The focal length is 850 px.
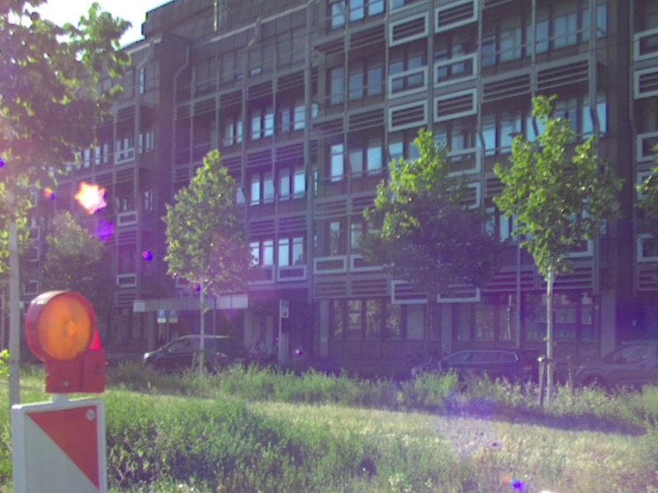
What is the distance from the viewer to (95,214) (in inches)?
2266

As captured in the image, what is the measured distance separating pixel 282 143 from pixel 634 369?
28941 millimetres

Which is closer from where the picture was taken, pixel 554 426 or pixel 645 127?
pixel 554 426

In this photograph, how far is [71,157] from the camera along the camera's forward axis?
8.41 m

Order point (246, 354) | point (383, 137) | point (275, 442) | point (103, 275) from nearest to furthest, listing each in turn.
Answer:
point (275, 442) < point (246, 354) < point (383, 137) < point (103, 275)

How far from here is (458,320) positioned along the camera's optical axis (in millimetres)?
39987

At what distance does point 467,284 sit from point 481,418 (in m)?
24.0

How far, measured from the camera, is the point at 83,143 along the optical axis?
27.2ft

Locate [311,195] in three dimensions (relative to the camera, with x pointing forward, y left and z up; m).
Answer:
(44.56, 0.97, 2.57)

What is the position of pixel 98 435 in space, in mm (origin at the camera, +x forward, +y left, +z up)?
(8311, 2333, -1857)

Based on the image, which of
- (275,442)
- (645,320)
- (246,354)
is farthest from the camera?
(645,320)

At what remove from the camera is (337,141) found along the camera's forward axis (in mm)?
45266

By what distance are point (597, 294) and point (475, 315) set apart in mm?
6328

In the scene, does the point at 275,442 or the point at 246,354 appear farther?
the point at 246,354

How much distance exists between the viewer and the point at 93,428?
831 cm

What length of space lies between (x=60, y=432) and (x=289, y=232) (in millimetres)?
41754

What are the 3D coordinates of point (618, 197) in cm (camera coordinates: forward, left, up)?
(1692, -546, 86)

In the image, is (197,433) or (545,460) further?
(545,460)

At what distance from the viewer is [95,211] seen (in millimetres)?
57743

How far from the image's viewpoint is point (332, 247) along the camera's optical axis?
45316mm

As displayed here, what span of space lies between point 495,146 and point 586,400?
75.1 ft

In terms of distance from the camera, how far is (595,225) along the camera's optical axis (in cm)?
1714

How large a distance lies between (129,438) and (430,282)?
25145 mm
